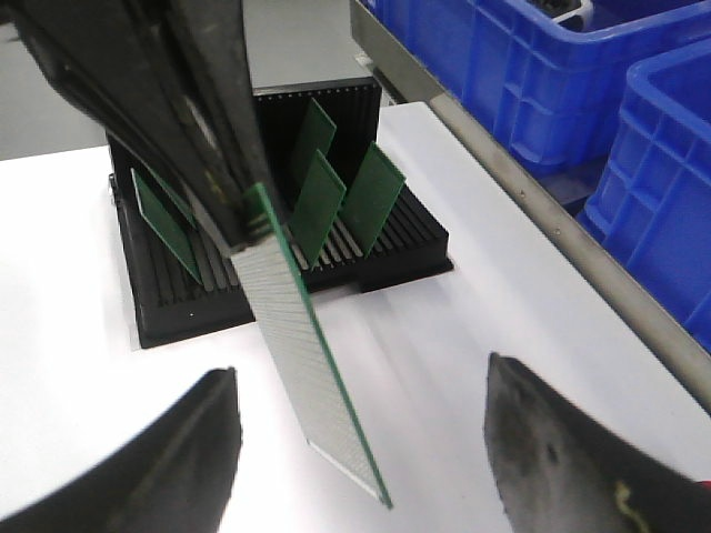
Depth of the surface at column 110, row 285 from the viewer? 44.2 centimeters, roughly.
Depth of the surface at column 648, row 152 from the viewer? 40.6 centimeters, roughly.
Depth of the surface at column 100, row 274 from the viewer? 44.9 centimeters, roughly.
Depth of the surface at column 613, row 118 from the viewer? 52.2 centimeters, roughly.
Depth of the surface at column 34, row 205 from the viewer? 49.6 centimeters, roughly.
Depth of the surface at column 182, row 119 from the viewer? 12.6 centimeters, roughly.
